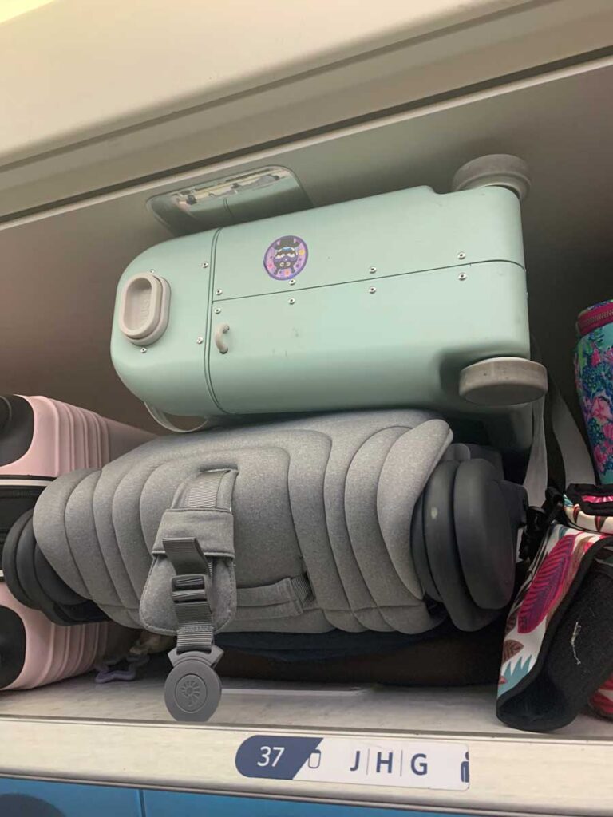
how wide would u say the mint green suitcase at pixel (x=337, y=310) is 21.4 centimetres
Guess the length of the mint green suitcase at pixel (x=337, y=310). 44.5 centimetres
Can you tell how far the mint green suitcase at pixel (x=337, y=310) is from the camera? 93.3 centimetres
